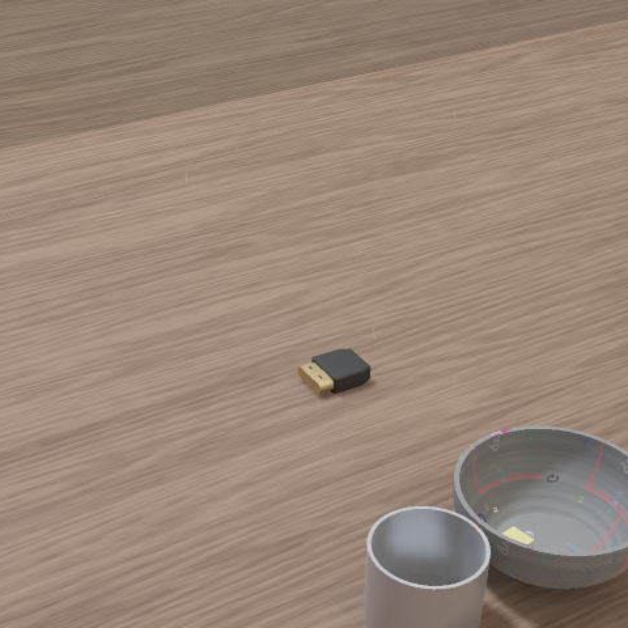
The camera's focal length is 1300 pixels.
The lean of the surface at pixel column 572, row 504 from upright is 49°.
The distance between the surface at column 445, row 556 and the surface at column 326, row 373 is 16.9 centimetres.
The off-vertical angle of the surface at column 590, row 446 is 4°.
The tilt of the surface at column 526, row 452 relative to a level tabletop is 76°.
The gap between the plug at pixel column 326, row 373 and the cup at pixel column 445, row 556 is 15.0 centimetres.
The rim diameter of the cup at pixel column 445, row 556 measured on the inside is 5.0 centimetres.
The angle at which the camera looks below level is 31°.
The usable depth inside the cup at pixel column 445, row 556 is 3.8 centimetres.
